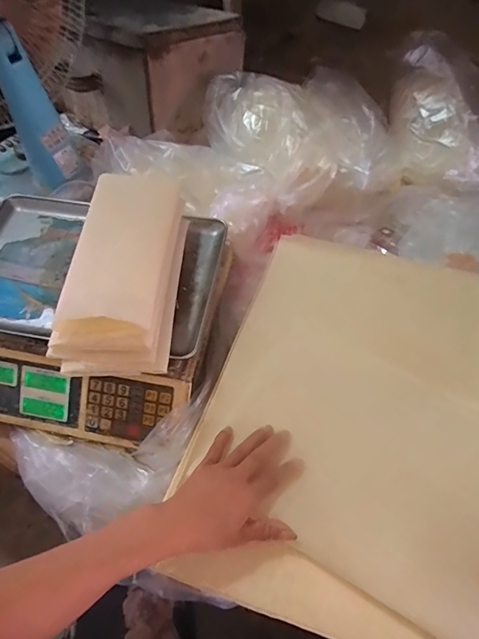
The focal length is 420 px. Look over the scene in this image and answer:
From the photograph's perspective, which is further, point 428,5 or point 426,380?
point 428,5

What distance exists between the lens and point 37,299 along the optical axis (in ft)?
1.76

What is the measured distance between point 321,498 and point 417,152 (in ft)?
1.92

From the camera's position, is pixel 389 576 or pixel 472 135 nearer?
pixel 389 576

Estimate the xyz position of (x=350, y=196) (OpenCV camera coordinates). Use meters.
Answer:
(0.182, -0.198, 0.714)

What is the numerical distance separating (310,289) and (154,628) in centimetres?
46.9

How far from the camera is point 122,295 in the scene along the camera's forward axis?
1.457ft

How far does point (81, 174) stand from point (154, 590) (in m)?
0.66

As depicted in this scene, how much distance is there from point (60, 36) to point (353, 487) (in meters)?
0.84

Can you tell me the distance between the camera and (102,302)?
43.9 cm

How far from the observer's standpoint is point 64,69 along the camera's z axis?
78.4cm

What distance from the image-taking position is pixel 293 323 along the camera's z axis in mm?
558

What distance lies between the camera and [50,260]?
22.44 inches

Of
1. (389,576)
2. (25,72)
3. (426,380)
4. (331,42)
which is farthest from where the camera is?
(331,42)

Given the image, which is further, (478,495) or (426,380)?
(426,380)

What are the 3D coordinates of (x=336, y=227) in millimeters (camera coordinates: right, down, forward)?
(165, -153, 737)

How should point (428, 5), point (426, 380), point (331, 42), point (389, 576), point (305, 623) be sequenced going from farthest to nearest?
point (331, 42)
point (428, 5)
point (426, 380)
point (389, 576)
point (305, 623)

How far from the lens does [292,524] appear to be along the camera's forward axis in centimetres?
44.7

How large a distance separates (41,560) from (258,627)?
26.23 inches

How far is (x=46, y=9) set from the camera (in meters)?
0.74

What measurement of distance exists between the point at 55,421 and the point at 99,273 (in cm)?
19.8

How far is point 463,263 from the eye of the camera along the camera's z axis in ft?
2.10

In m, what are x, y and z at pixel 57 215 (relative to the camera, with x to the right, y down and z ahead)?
(-0.268, -0.148, 0.626)
